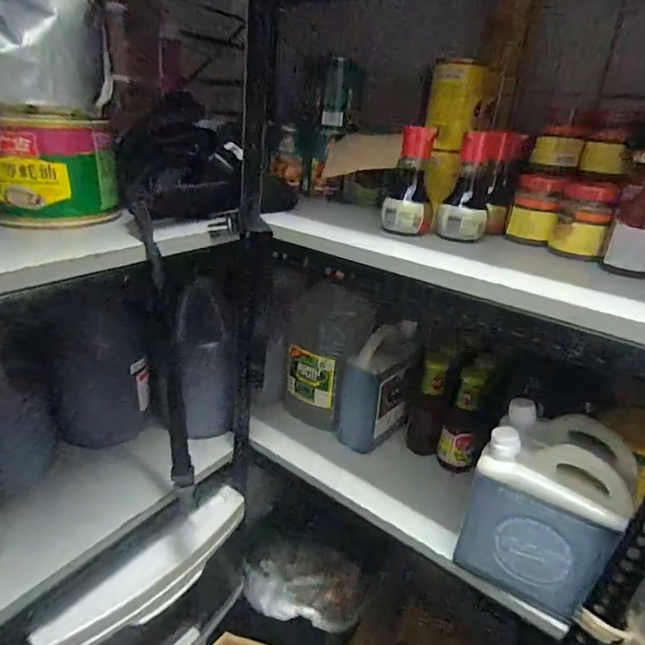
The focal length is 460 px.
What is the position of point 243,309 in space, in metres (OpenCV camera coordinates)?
(-0.132, -0.022, 0.770)

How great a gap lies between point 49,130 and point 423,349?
618mm

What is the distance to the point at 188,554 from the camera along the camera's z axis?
0.690 meters

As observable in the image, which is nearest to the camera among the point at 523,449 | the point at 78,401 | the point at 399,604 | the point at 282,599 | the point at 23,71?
the point at 23,71

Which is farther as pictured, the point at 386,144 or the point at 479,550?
the point at 386,144

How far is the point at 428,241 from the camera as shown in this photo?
0.648 m

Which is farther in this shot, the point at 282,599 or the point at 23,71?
the point at 282,599

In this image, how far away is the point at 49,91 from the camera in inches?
19.50

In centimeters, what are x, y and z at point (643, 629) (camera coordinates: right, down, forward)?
(34.3, 32.8, 49.3)

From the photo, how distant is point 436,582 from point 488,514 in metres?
0.704

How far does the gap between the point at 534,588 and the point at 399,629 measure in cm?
72.5

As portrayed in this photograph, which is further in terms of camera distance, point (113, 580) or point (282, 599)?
point (282, 599)

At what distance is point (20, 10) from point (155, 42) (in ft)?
0.863

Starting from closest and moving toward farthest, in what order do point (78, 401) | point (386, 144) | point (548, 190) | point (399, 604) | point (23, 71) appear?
point (23, 71)
point (548, 190)
point (78, 401)
point (386, 144)
point (399, 604)

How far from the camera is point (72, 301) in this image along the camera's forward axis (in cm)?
61.6

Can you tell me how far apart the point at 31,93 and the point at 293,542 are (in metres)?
1.052

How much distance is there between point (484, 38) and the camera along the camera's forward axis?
70.7 centimetres

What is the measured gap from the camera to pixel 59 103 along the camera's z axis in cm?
50.9

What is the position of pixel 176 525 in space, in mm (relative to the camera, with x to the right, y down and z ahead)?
(-228, 317, 720)

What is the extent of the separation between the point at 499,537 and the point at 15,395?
0.622 m

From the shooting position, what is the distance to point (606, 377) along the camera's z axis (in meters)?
0.682

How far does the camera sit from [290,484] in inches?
45.79

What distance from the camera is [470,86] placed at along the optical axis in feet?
2.036
